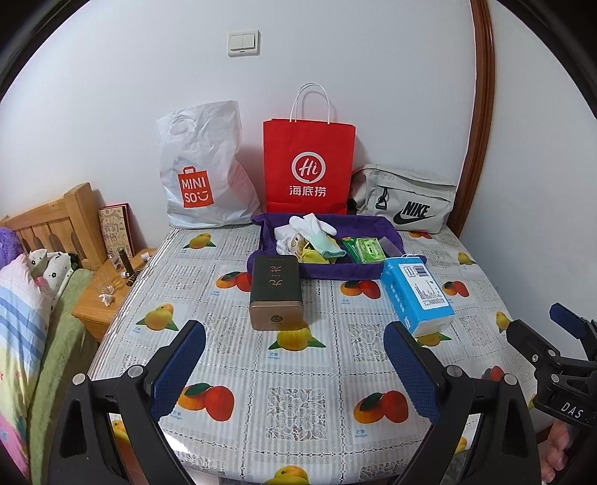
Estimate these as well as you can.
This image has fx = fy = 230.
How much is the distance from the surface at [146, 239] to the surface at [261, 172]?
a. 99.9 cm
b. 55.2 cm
b.
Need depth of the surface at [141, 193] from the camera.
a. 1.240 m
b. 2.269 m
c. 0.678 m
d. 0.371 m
c.
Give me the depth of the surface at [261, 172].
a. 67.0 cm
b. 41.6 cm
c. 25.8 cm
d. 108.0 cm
a.
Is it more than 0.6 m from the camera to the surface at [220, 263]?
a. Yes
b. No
b.
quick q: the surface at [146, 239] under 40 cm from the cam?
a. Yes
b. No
b.
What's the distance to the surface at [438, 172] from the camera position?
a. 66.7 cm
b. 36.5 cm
a.
